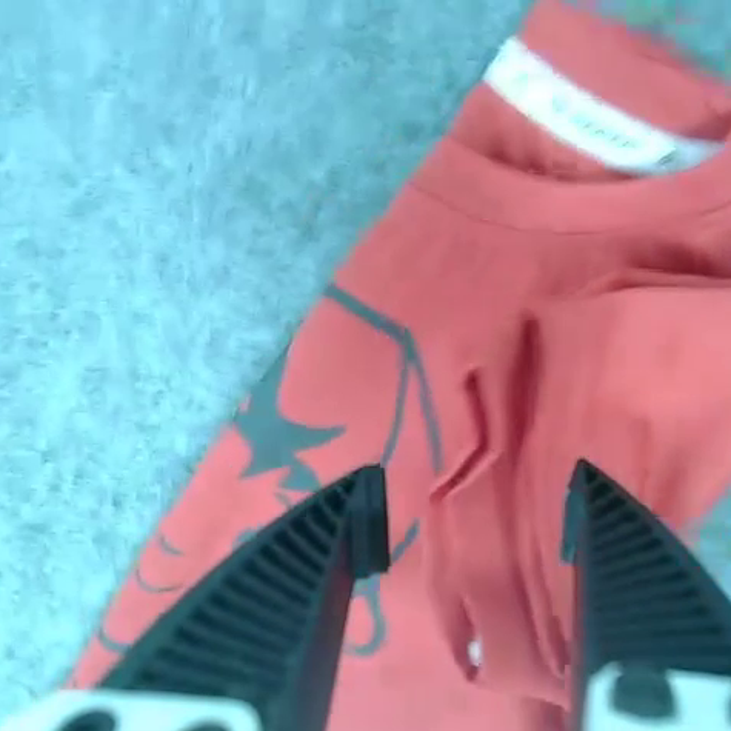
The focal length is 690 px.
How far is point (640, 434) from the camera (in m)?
0.178
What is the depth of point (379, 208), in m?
0.212
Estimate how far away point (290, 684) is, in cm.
8.1
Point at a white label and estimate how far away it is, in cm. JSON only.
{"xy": [584, 125], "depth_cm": 19.5}
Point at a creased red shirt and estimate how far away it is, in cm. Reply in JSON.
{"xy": [599, 308], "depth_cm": 17.8}
